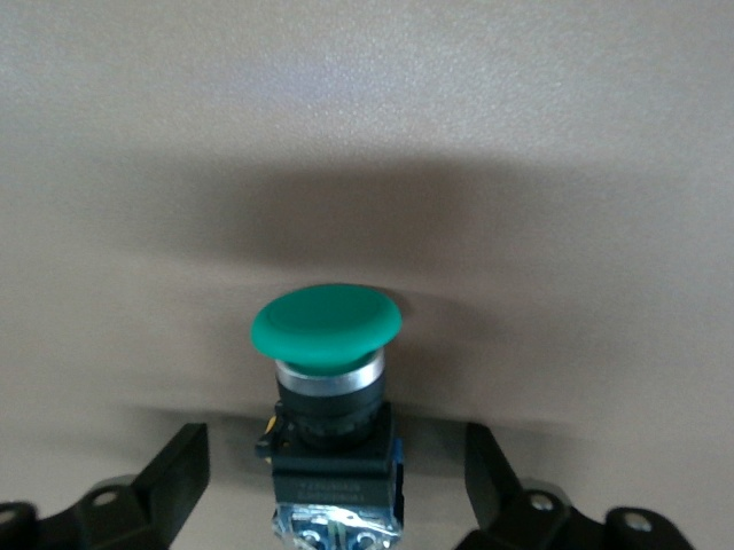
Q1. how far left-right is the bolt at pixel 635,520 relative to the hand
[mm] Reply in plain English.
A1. Looks like 68 mm to the right.

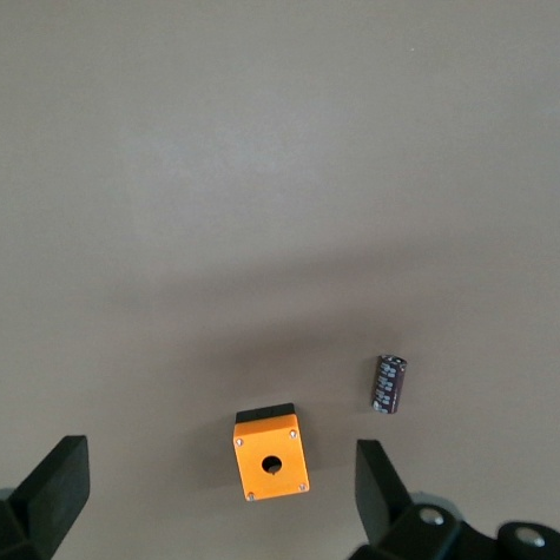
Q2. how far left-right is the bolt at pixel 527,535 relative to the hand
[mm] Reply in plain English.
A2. Looks like 68 mm to the right.

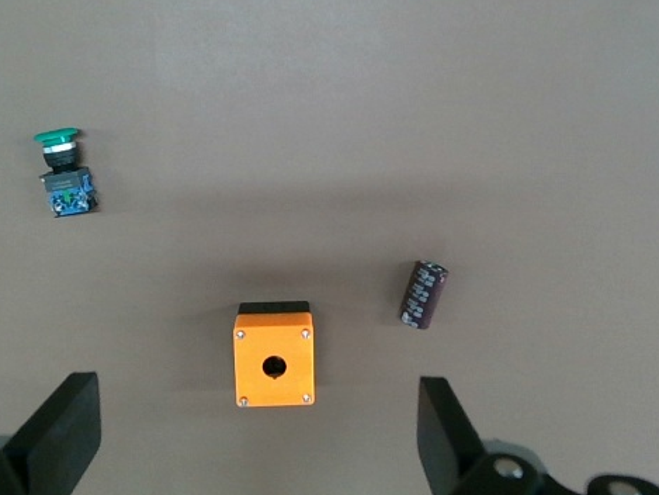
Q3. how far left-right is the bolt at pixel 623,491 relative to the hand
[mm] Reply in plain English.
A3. Looks like 68 mm to the right.

